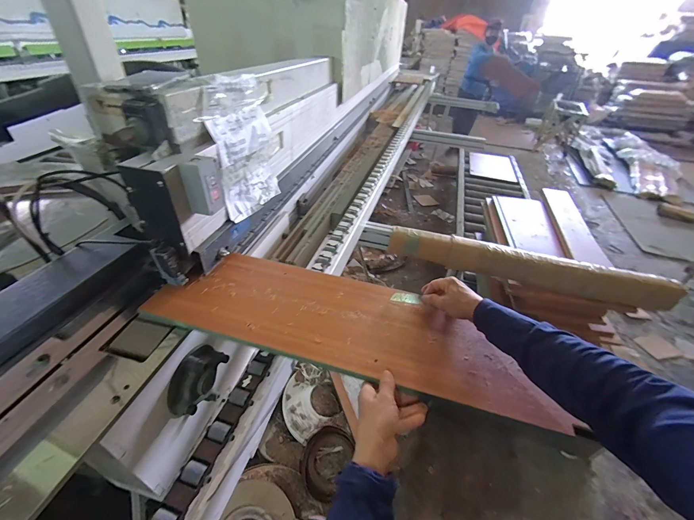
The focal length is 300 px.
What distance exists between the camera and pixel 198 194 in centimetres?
50.1

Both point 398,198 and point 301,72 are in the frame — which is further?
point 398,198

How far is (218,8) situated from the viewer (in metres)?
1.16

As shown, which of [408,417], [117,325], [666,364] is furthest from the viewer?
[666,364]

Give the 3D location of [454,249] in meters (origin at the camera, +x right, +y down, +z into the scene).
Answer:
(0.346, -0.034, 0.958)

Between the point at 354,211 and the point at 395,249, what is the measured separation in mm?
225

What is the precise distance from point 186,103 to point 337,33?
2.974 ft

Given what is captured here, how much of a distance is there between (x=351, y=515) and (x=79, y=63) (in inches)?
30.21

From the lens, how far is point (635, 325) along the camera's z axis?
1659 millimetres

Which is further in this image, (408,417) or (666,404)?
(408,417)

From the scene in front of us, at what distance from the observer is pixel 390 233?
0.99 meters

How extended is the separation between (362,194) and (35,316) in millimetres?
791

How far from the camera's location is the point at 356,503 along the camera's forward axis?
309 millimetres

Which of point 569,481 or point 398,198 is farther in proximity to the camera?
point 398,198

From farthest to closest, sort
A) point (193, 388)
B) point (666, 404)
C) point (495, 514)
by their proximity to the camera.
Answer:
point (495, 514)
point (193, 388)
point (666, 404)

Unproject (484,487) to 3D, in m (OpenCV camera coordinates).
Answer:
(0.495, 0.821, 1.074)

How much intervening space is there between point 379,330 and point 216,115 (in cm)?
51.5

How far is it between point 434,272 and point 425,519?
1.19m

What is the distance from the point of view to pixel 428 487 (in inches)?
42.14

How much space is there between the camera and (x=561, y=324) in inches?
43.06

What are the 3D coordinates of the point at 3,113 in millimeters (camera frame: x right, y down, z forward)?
(-630, -269, 546)

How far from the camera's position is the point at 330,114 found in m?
1.19

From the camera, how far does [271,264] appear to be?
0.65m
